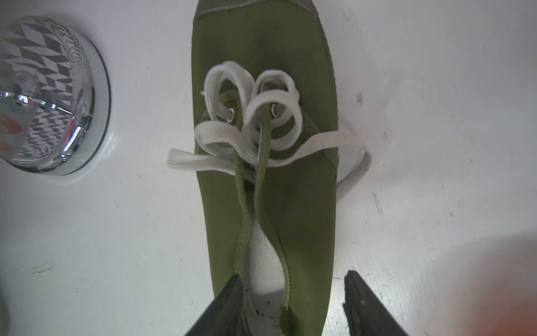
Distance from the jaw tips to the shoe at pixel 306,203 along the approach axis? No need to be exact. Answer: 4 centimetres
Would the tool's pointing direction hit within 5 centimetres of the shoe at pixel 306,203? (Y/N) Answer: Y
